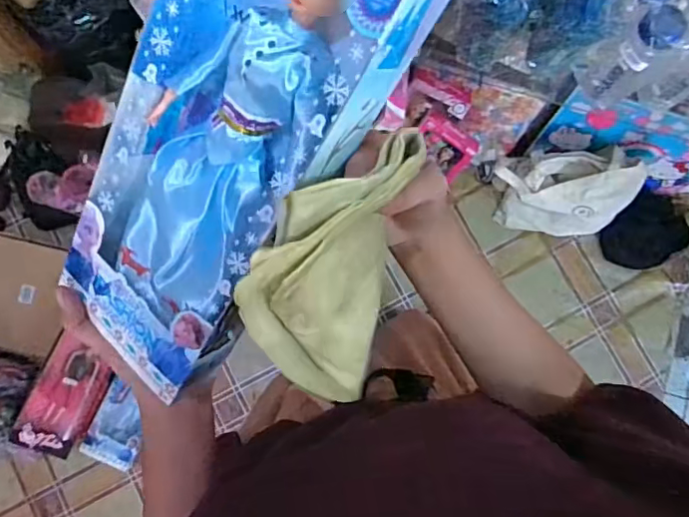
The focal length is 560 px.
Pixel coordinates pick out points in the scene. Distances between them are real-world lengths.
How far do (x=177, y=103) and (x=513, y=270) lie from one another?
128.7 centimetres

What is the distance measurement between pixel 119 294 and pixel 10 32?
1125 millimetres

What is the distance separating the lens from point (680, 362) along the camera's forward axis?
1423 mm

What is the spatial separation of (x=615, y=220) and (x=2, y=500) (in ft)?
5.500

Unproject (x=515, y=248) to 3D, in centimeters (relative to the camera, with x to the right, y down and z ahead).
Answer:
(45.2, -2.8, 148.3)

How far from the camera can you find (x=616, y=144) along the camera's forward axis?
129.2 centimetres

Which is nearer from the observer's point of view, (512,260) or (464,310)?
(464,310)

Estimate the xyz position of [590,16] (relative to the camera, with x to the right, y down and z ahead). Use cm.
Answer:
(32.7, -32.1, 74.4)

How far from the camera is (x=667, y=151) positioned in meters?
1.283

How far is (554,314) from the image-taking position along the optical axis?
145.7 centimetres

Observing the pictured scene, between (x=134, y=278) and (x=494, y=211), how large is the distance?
4.048 feet

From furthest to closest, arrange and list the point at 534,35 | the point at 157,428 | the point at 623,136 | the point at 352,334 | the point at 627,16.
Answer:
the point at 623,136 → the point at 534,35 → the point at 627,16 → the point at 157,428 → the point at 352,334

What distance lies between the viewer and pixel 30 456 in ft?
4.518

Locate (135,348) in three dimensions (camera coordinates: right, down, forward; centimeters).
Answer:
(-13.9, 6.0, 36.9)

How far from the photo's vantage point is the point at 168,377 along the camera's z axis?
0.364m

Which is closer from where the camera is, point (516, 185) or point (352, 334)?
point (352, 334)

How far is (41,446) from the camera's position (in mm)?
1277

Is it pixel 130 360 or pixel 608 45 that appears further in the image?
pixel 608 45

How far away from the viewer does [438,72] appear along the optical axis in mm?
1171

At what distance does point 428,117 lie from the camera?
123.4 centimetres

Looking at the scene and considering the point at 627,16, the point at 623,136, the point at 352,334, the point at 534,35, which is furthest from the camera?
the point at 623,136

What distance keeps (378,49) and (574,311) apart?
4.420 feet

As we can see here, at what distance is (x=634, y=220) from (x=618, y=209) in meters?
0.090
